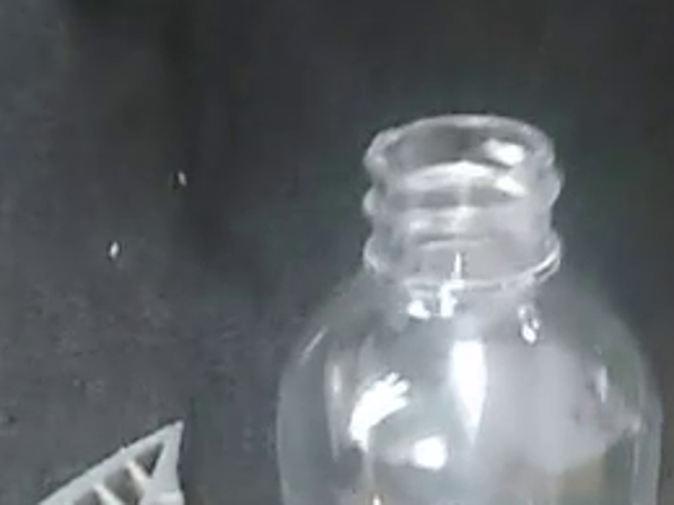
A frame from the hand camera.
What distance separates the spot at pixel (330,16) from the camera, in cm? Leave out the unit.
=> 13.6
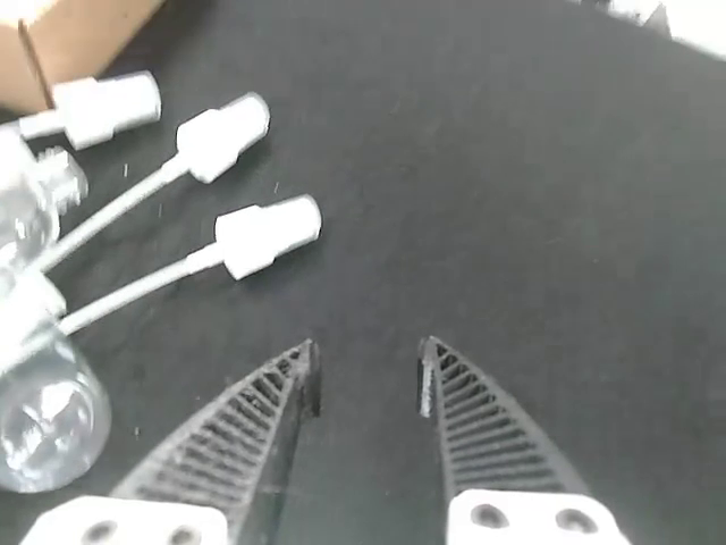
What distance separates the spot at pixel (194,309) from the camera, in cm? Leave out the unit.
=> 20.9
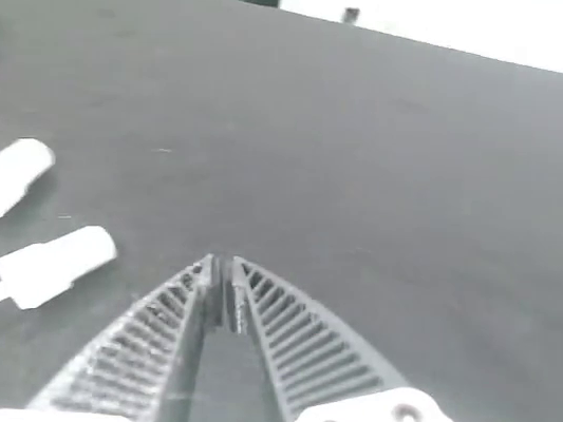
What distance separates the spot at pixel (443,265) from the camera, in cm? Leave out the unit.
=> 27.6
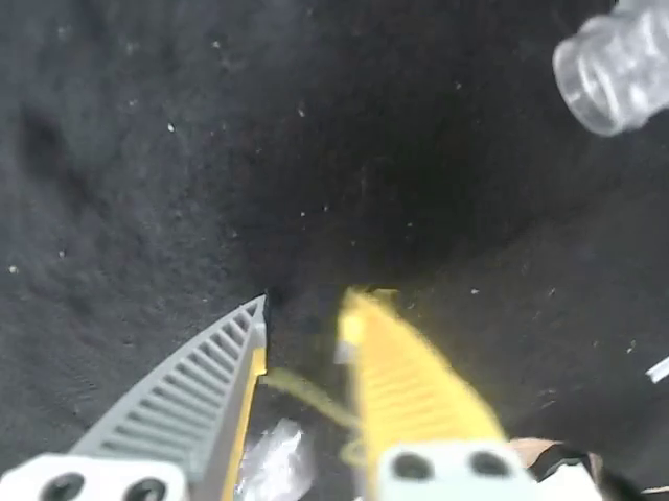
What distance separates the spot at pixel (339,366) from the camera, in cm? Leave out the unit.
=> 14.8
